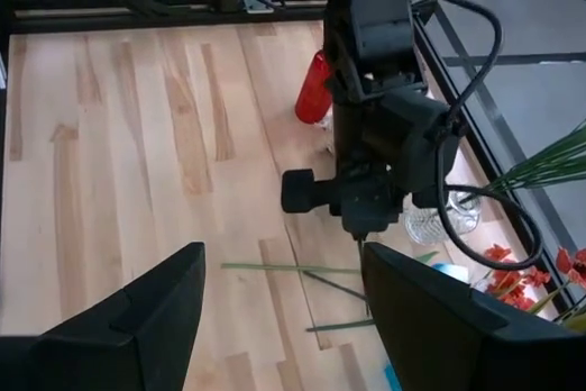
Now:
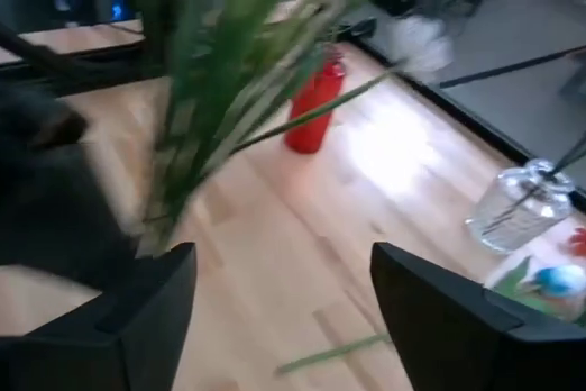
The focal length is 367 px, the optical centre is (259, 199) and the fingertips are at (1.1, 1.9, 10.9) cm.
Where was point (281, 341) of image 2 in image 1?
[230, 249]
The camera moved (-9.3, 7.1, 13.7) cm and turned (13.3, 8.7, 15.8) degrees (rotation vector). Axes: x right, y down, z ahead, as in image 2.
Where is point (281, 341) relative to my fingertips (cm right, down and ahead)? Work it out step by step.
In image 1: (230, 249)
Lens distortion: small
Corrected for the turn = (230, 249) rotated by (-13.3, -8.7, -15.8) degrees = (198, 356)
Shift in x = 198 - 281 = -83 px
Pixels from centre = 198 - 259 = -61 px
Depth = (focal length * move right - pixels from centre * move ahead) / shift = (367 * (-9.3) - (-61) * 13.7) / (-83) = (-3413.1 - (-835.7)) / (-83) = -2577.4 / (-83) = 31.1 cm
Right of the camera = (x - centre x) * depth / focal length = (281 - 259) * 31.1 / 367 = 1.9 cm
Down from the camera = (y - centre y) * depth / focal length = (341 - 199) * 31.1 / 367 = 12.0 cm
From the fingertips = (right, down, depth) - fingertips = (1.9, 12.0, 31.1) - (1.1, 1.9, 10.9) = (0.8, 10.1, 20.2) cm
If I closed now, would that point be between the fingertips? no
